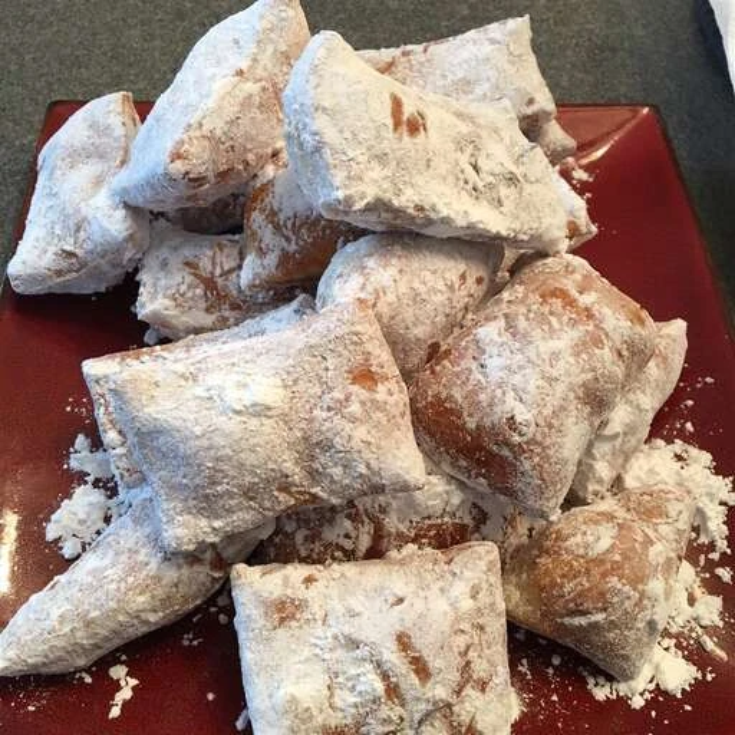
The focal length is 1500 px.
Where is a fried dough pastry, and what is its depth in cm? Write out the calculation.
Location: (266, 425)
Edge pixels: (114, 457), (406, 396)
Size in pixels = sqrt((406 - 114)^2 + (457 - 396)^2) = 298 px
Physical size: about 8.5 cm
Depth = focal length * physical size / size in pixels = 1500 * 8.5 / 298 = 42.8 cm
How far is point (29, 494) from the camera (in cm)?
48.4
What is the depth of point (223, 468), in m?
0.42
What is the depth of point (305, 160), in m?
0.44
